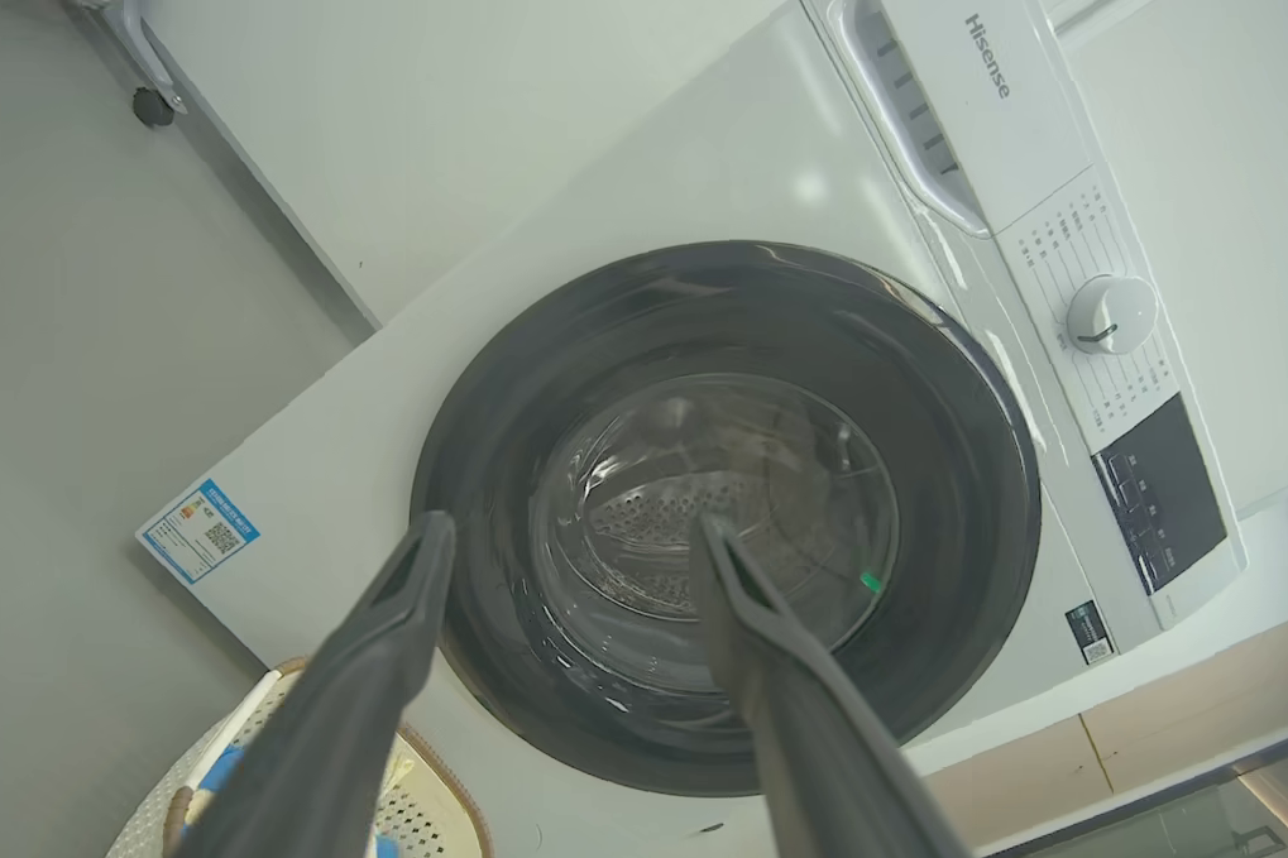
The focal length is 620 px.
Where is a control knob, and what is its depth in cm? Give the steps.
Position in the image: (1110, 314)
Edge pixels: (1111, 276), (1111, 353)
Apparent size = 353 - 276 = 77 px
Real size ≈ 5.6 cm
Distance from the camera = focal length * real size / apparent size = 620 * 5.6 / 77 = 45.1 cm
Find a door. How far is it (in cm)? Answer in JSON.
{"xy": [958, 506], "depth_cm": 46.2}
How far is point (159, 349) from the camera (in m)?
0.808
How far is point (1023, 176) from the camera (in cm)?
41.9
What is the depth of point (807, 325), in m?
0.434
